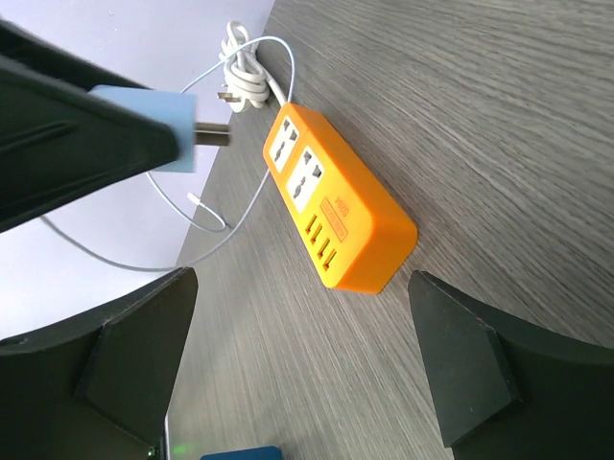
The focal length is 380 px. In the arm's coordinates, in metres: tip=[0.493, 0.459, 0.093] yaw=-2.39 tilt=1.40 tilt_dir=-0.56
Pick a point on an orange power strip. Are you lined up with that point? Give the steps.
Orange power strip: pixel (359, 235)
Going straight down, the gripper lands at: (418, 296)
Gap right in the picture ≈ -0.006 m
Gap up in the picture ≈ 0.027 m
Picture right, in the arm's axes = (cos(yaw), sin(yaw)) = (cos(-2.39), sin(-2.39)) = (-0.731, -0.683)
Picture up, in the arm's axes = (-sin(yaw), cos(yaw)) = (0.683, -0.731)
Move = gap right × picture right + gap up × picture up = -0.006 × (-0.731, -0.683) + 0.027 × (0.683, -0.731) = (0.023, -0.016) m
New position = tip + move = (0.493, 0.459) + (0.023, -0.016) = (0.516, 0.443) m
Length of the move = √(0.023² + (-0.016)²) = 0.028 m
Lined up (within 0.02 m)? 0.028 ≥ 0.02, so no
